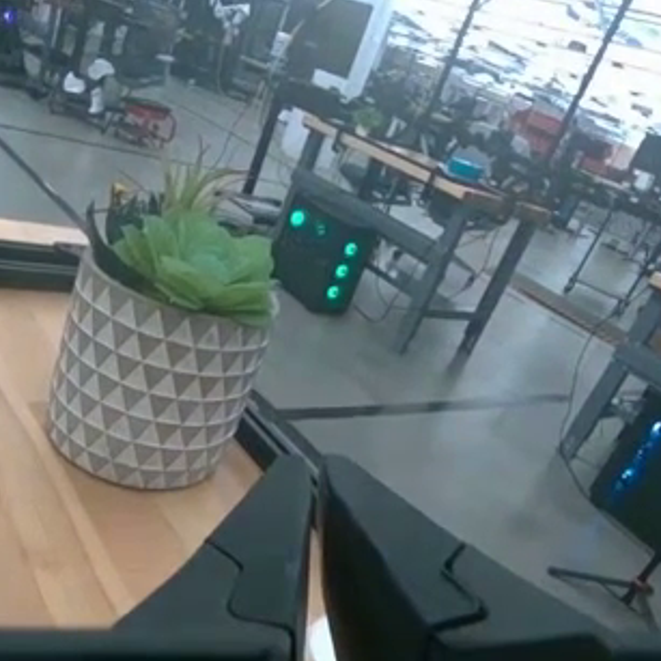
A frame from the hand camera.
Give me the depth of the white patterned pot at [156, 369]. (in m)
0.411
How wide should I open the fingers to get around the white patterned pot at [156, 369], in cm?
12.1
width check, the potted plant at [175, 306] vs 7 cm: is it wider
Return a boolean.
true
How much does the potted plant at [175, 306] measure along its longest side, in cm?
21.0
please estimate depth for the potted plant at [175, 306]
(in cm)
40.1
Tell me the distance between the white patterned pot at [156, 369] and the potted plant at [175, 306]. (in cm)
3.9
